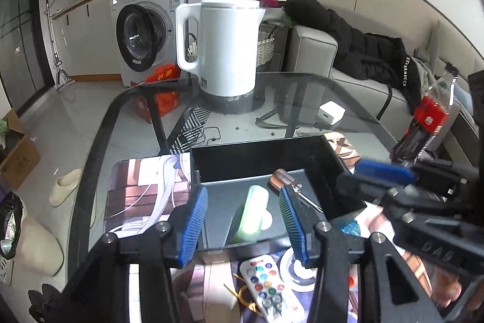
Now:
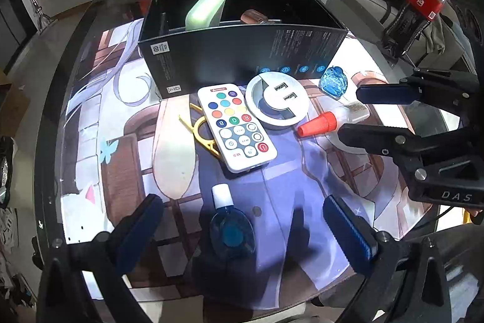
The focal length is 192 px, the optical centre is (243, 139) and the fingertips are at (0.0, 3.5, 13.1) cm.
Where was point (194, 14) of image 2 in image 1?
[244, 227]
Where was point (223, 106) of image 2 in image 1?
[262, 279]
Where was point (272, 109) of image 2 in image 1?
[301, 278]
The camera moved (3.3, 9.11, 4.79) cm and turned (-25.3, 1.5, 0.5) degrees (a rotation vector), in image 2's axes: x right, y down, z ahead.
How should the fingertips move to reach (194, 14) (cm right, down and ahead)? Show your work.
Same point in image 1: (244, 227)
Lens distortion: too large to triangulate
Estimated depth ≈ 11.1 cm
Right of the camera ≈ -3.5 cm
Down from the camera ≈ -8.8 cm
From the fingertips = (right, down, depth) - fingertips = (-3.5, -8.8, 11.1) - (0.0, 3.5, 13.1) = (-3.5, -12.3, -2.0) cm
Would closing now pinch that exact spot? no
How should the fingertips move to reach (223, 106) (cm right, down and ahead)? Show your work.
Same point in image 1: (262, 279)
Lens distortion: too large to triangulate
Estimated depth ≈ 16.0 cm
Right of the camera = (x - centre x) * depth / focal length = (223 - 243) * 16.0 / 192 = -1.7 cm
Down from the camera = (y - centre y) * depth / focal length = (106 - 139) * 16.0 / 192 = -2.8 cm
From the fingertips = (right, down, depth) - fingertips = (-1.7, -2.8, 16.0) - (0.0, 3.5, 13.1) = (-1.7, -6.3, 2.9) cm
Would closing now pinch that exact spot? no
